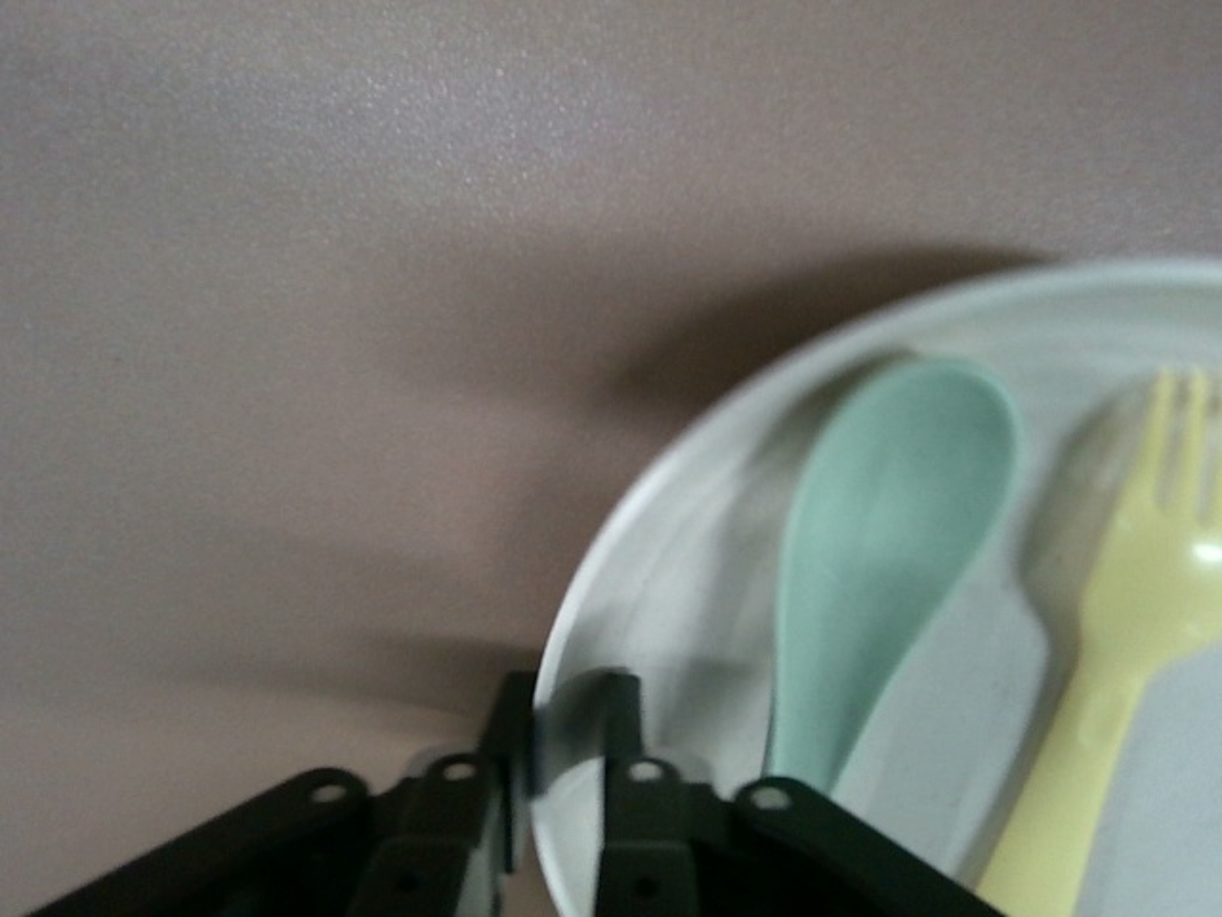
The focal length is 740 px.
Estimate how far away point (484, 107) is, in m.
0.13
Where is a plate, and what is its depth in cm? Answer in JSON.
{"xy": [669, 602], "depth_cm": 15.7}
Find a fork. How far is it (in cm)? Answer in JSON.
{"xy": [1152, 593], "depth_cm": 14.9}
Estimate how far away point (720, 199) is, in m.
0.13
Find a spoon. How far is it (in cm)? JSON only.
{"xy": [905, 478], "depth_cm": 14.5}
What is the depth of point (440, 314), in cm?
14.2
